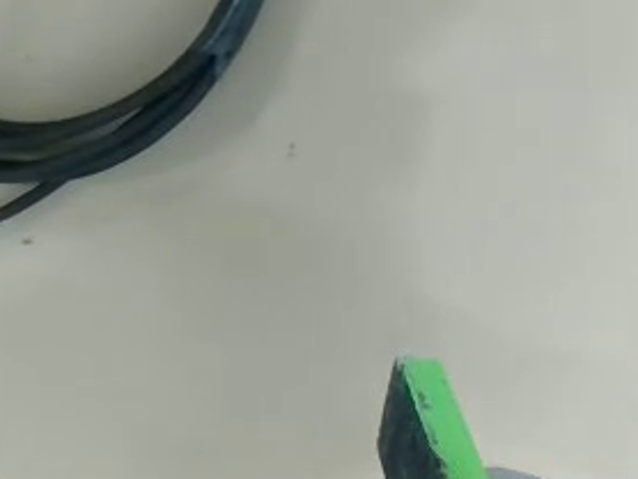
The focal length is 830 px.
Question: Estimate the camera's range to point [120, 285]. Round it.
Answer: about 27 cm

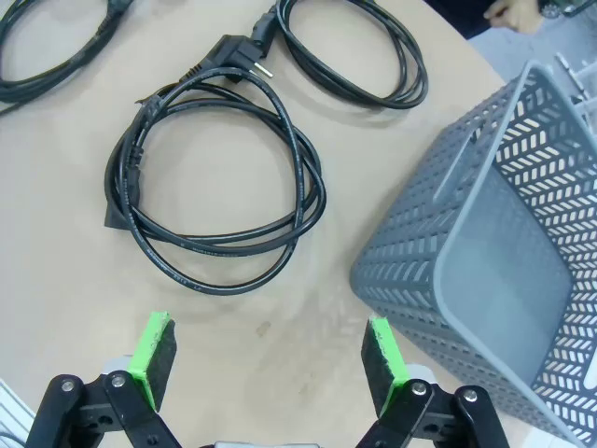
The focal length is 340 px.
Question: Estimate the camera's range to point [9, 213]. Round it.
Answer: about 21 cm

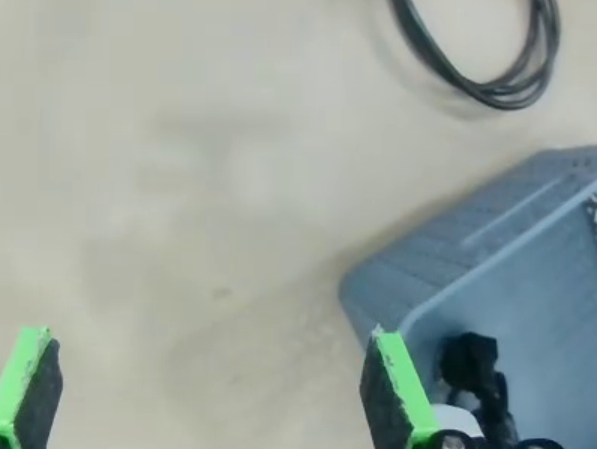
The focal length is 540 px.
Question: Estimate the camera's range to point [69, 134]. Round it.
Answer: about 31 cm

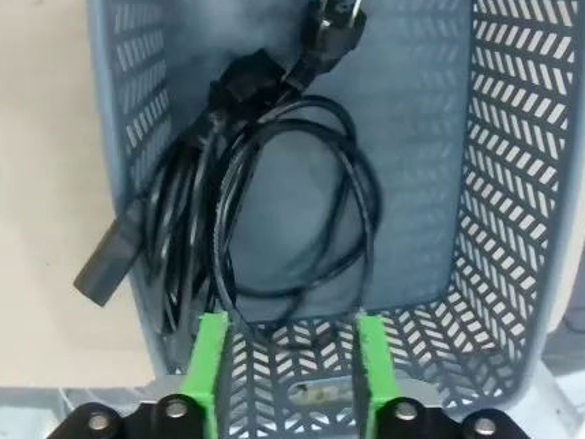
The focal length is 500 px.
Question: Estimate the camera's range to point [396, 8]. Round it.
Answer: about 29 cm

